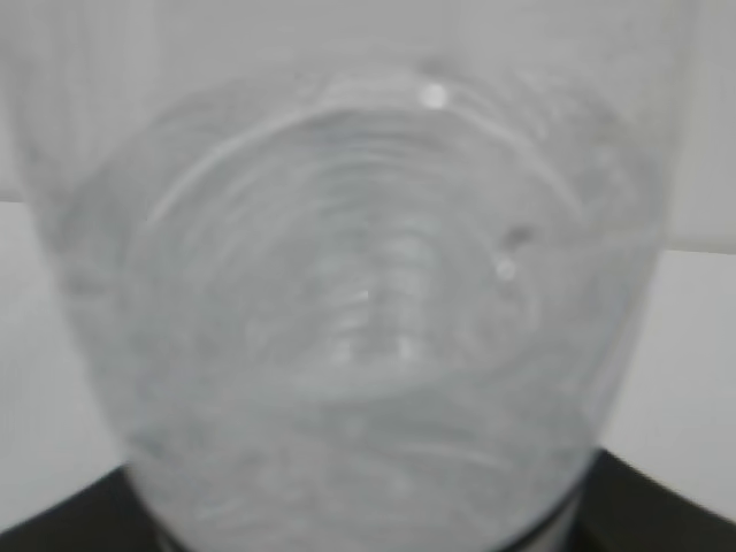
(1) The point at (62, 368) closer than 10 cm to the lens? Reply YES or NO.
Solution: NO
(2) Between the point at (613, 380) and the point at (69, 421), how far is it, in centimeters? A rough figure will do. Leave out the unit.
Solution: 30
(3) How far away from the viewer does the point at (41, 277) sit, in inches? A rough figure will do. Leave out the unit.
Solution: 17
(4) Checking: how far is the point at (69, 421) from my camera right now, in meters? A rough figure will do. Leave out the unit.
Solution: 0.31
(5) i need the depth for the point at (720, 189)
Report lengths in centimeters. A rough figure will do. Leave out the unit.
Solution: 41
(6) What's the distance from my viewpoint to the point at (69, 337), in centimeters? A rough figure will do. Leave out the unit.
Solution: 37
